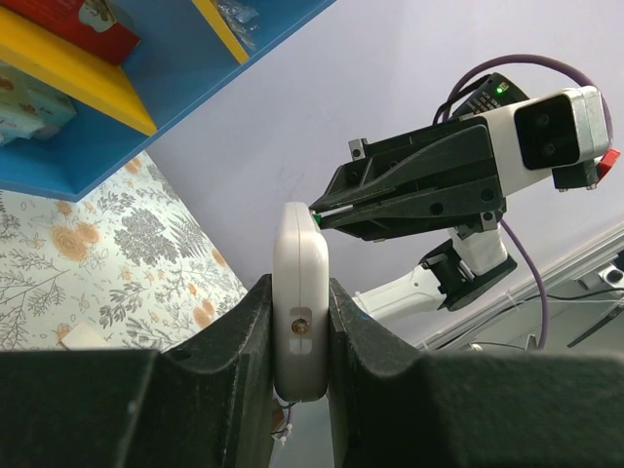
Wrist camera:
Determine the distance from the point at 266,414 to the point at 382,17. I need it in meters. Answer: The Euclidean distance from the point at 266,414 to the point at 382,17 measures 0.814 meters.
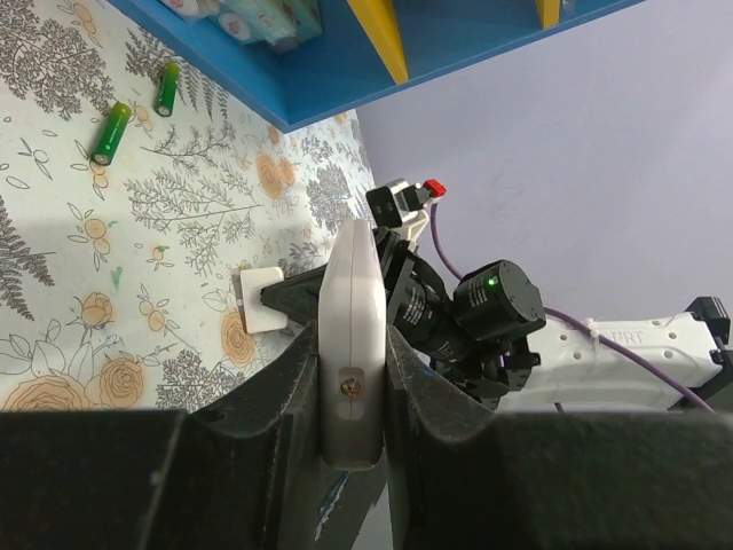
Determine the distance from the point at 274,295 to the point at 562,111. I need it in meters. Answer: The Euclidean distance from the point at 274,295 to the point at 562,111 measures 0.612 meters.
